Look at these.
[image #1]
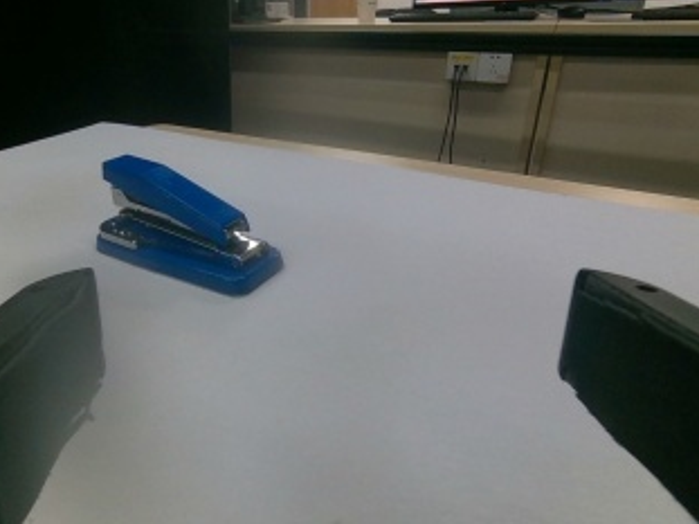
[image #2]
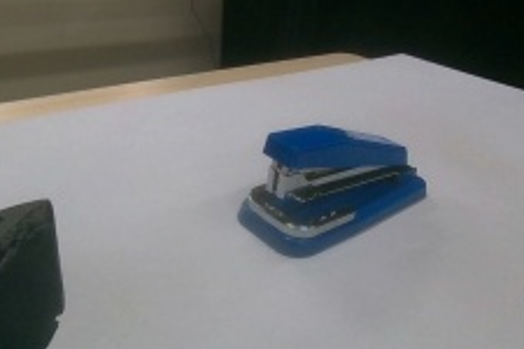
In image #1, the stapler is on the left.
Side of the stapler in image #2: right.
